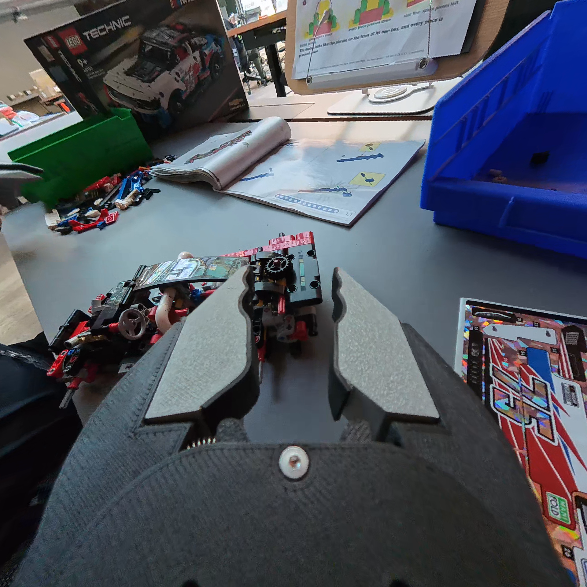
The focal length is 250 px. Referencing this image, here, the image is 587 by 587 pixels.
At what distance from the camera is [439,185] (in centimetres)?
20.0

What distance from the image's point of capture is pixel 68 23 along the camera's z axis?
56.4cm

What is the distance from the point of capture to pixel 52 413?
288 mm

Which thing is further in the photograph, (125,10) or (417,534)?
(125,10)

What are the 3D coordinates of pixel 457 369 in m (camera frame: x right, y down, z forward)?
(0.105, 0.049, 0.157)

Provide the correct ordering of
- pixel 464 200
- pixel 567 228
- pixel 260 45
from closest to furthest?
pixel 567 228
pixel 464 200
pixel 260 45

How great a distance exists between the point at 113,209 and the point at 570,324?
0.641 meters

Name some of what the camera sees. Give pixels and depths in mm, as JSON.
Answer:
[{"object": "sticker sheet", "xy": [524, 396], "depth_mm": 140}, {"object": "grey table", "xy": [396, 270], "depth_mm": 220}, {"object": "open instruction booklet", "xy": [286, 171], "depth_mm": 391}, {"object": "blue bin", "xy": [508, 178], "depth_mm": 259}, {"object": "printed sheet", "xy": [374, 35], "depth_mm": 376}]

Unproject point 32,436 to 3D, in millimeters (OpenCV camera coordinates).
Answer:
(-281, 154, 265)

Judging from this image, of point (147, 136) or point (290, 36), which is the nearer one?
point (290, 36)

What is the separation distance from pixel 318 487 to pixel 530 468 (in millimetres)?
144

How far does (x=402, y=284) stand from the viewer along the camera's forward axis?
20.9 cm

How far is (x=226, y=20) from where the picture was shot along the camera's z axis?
337.2 centimetres

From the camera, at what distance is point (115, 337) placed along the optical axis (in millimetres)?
198

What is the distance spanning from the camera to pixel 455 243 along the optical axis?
0.731 ft

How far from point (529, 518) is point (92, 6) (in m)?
8.610

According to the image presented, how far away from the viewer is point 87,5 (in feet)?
16.048

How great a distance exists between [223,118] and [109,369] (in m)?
0.780
